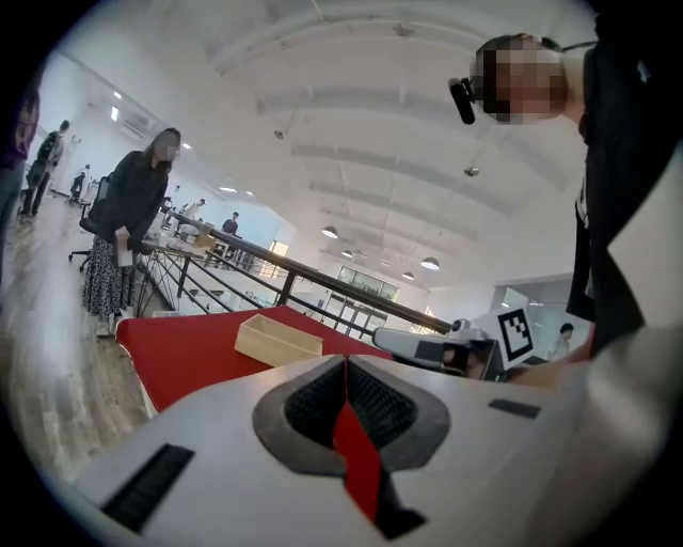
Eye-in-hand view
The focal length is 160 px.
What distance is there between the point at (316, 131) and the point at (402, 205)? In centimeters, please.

293.3 cm.

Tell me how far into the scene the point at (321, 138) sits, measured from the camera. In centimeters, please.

295.0 cm.

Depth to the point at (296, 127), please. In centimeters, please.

274.7 cm.

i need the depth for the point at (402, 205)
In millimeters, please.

4227 mm.

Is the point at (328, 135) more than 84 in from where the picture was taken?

Yes.

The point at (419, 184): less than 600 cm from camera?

Yes.

